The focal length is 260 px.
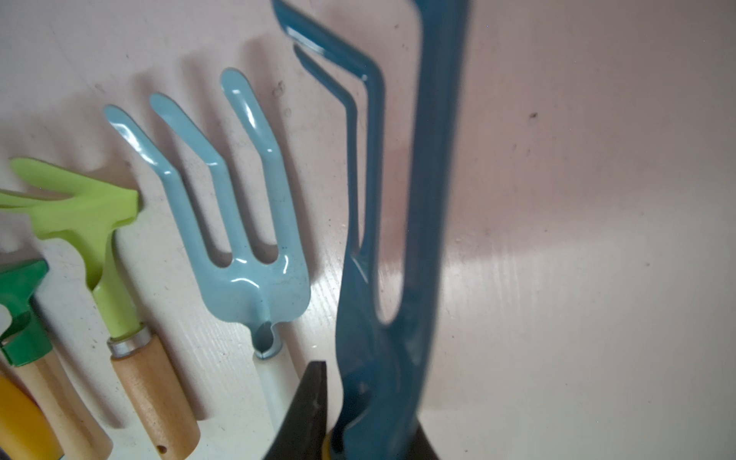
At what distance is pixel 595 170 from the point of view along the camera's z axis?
0.097 meters

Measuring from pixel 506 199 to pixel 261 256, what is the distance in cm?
11.5

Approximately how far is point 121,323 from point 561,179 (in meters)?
0.224

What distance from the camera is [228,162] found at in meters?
0.116

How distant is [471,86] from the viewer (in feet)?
0.308

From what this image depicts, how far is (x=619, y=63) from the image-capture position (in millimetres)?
86

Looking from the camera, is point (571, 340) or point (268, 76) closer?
point (268, 76)

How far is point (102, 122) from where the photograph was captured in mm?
119

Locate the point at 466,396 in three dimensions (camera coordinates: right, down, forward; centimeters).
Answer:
(6.2, 8.6, 14.3)

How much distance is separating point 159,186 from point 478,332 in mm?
171

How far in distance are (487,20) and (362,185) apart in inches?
2.67

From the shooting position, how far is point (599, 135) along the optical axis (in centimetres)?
9.3

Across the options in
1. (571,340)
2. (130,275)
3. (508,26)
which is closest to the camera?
(508,26)

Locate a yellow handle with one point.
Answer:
(28, 426)

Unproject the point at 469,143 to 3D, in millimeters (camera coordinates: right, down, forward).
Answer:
(44, -31, 100)

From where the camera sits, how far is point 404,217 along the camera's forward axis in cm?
11.3

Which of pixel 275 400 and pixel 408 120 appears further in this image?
pixel 275 400

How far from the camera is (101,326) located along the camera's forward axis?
0.548 feet
